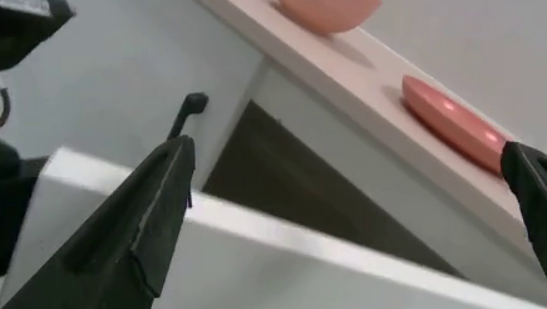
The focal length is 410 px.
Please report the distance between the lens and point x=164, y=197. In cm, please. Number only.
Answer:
10.4
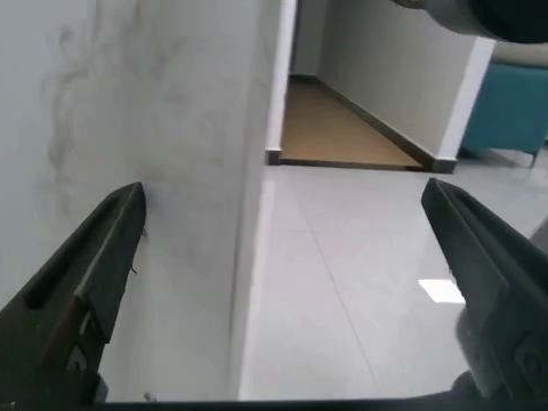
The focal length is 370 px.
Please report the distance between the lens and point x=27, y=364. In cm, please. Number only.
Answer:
6.1
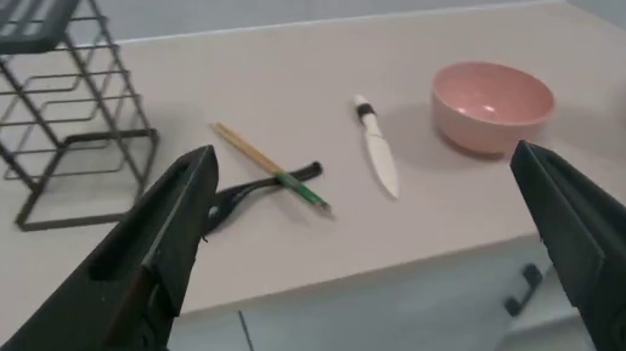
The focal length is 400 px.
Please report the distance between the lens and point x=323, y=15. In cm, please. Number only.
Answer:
79.3
